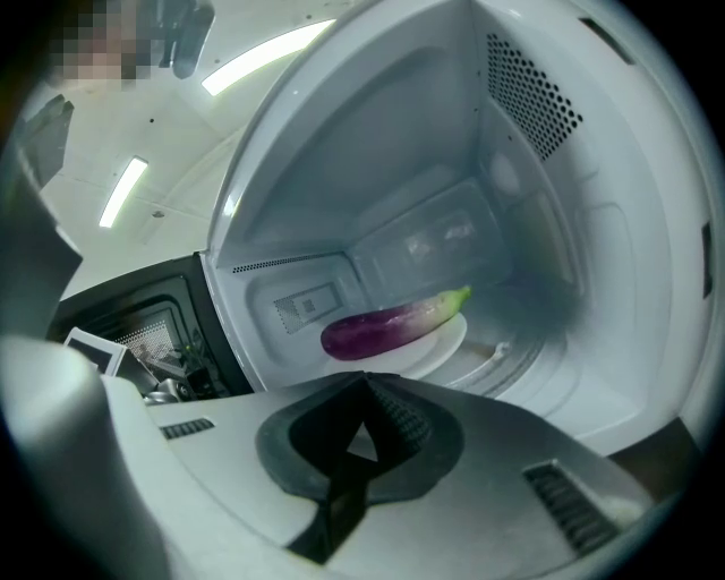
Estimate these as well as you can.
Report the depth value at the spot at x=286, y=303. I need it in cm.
Approx. 24.3 centimetres
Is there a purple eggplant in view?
Yes
